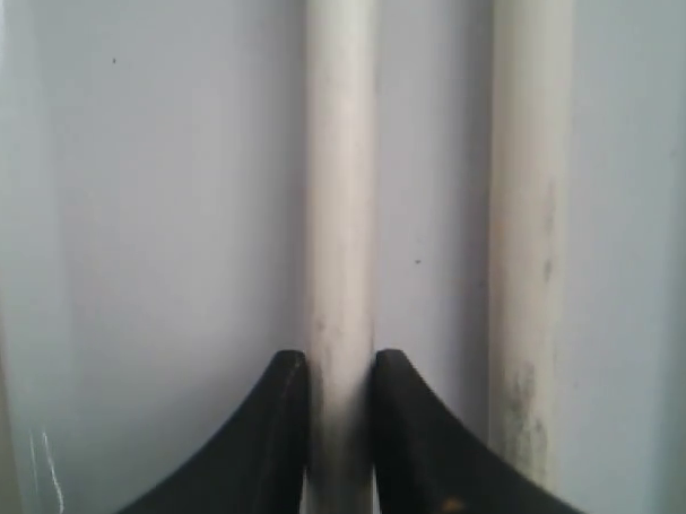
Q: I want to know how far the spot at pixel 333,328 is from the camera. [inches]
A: 4 in.
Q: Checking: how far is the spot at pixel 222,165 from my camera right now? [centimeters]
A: 14 cm.
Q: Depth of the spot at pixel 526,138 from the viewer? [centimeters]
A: 11 cm.
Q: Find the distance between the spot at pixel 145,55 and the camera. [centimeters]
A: 14 cm.
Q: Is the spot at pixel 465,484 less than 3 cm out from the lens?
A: No.
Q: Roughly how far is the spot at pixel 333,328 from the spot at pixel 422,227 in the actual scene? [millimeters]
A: 34 mm.
